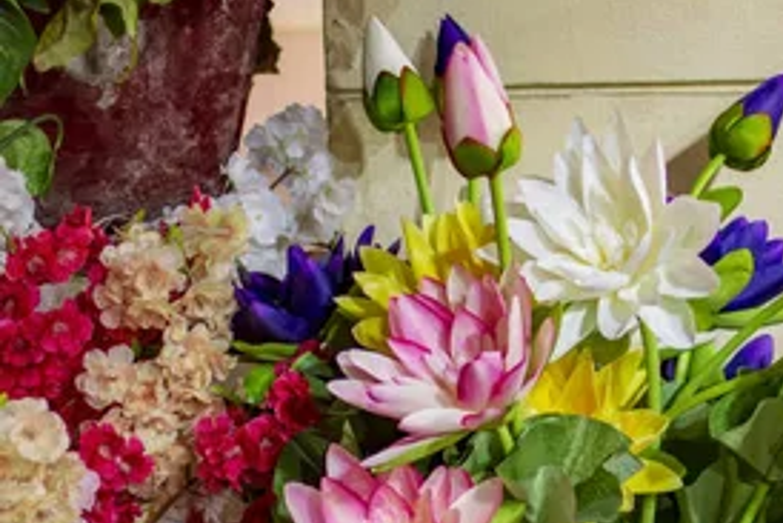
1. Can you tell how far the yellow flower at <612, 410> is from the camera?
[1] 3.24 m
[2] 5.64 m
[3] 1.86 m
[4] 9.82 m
[3]
